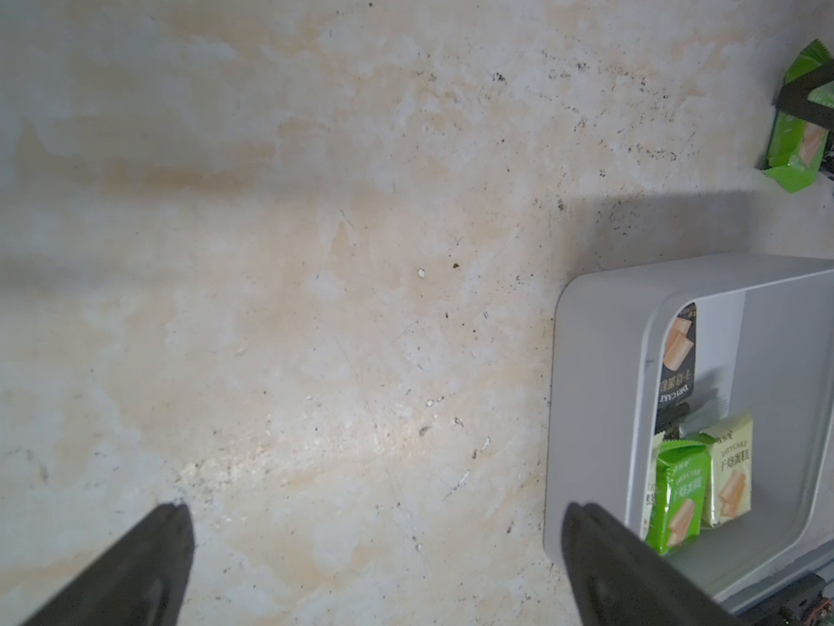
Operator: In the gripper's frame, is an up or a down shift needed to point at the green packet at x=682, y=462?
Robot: down
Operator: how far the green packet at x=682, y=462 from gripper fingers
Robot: 256 millimetres
